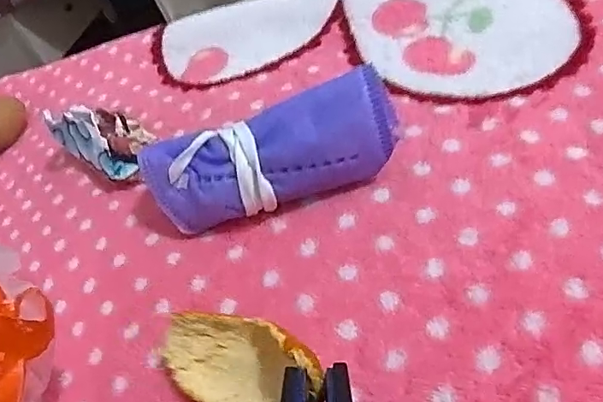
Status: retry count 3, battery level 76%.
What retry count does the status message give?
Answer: The retry count is 3.
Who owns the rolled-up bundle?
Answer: Can't tell from the photo.
What's the depth to the orange peel at (236, 374)? Report lengths in cm. No need to be exact. Just the number.
Answer: 15
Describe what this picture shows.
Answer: A gripper is at a piece of orange peel on a pink polka-dot cloth, with a tied purple roll, a crumpled wrapper and part of an orange item in a clear bag nearby.
Teleop here, how wide is the purple rolled cloth at (270, 176) so I can set the jaws? Report lengths in cm. No need to be exact. Just the number.
Answer: 3
Next, the distance between the purple rolled cloth at (270, 176) and the orange peel at (236, 374). Report lengths in cm. No need to be exact. Just the number.
Answer: 7
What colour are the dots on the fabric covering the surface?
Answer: The dots are white.
